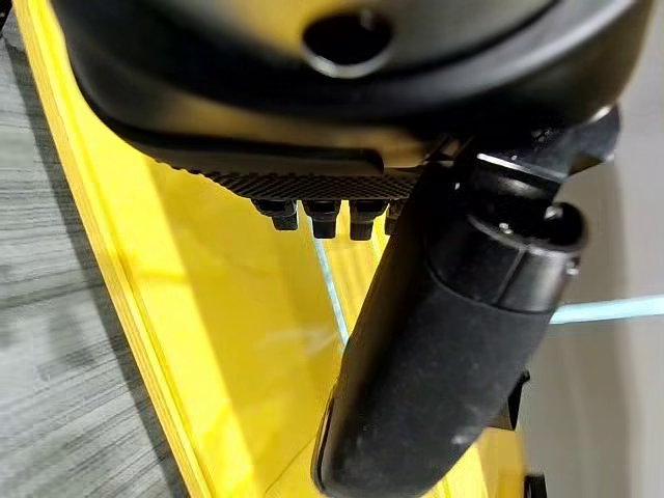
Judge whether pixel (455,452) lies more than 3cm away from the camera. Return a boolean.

True

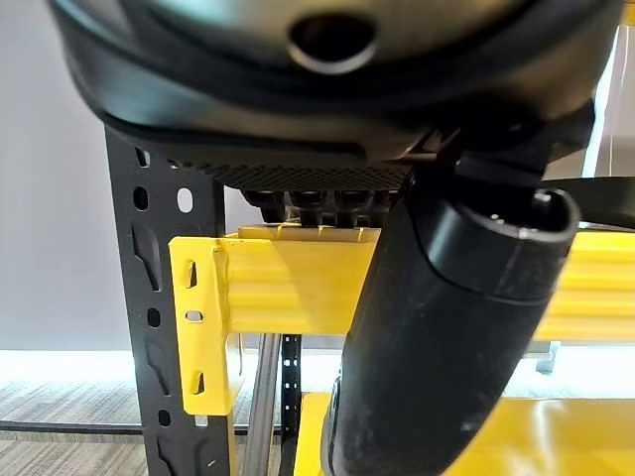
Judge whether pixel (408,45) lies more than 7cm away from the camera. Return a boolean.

False

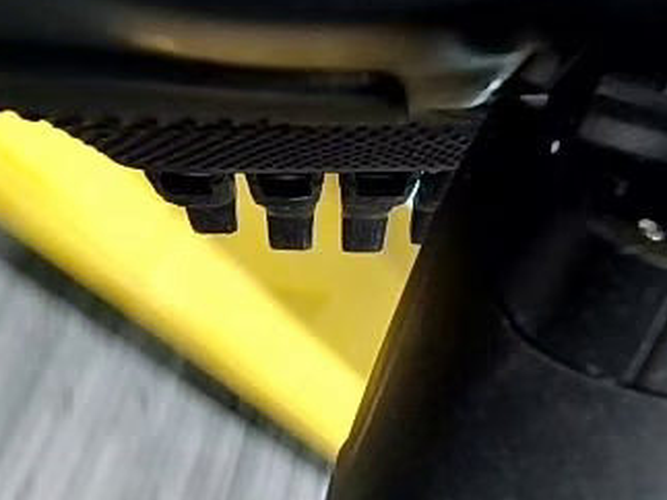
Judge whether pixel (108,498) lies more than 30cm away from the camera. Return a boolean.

True

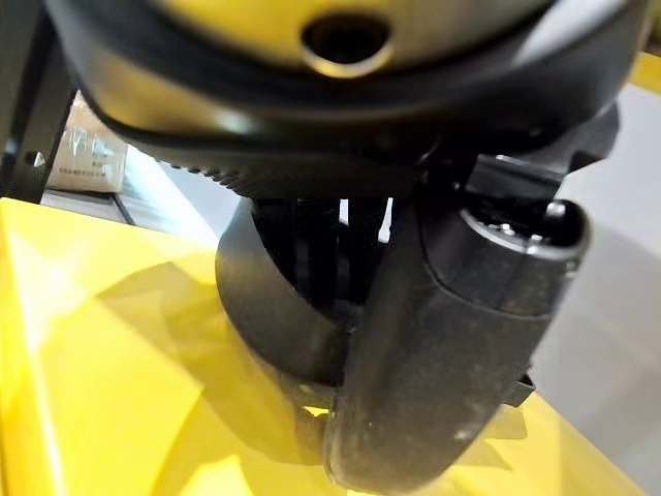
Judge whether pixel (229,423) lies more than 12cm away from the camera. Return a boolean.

False

